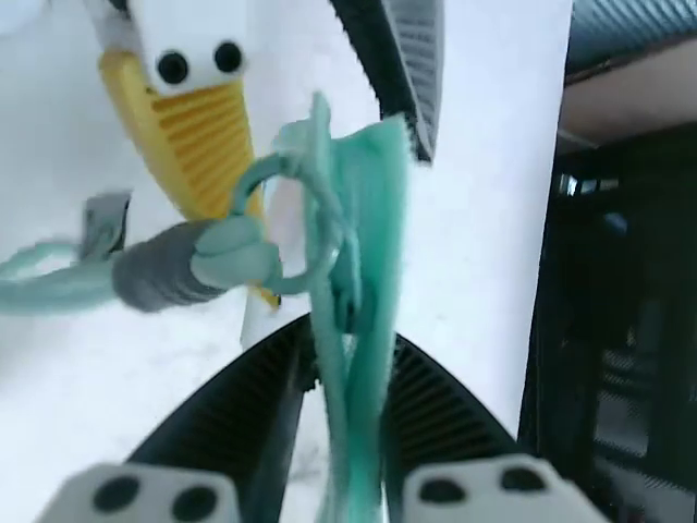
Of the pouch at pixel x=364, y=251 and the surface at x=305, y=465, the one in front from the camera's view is the pouch at pixel x=364, y=251.
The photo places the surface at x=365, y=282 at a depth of 0.110 m.
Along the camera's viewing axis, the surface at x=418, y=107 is 0.132 m out.
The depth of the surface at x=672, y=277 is 0.549 m.
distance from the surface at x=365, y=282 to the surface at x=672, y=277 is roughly 0.560 m
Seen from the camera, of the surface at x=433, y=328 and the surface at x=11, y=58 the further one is the surface at x=433, y=328.
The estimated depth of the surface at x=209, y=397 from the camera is 0.100 m.
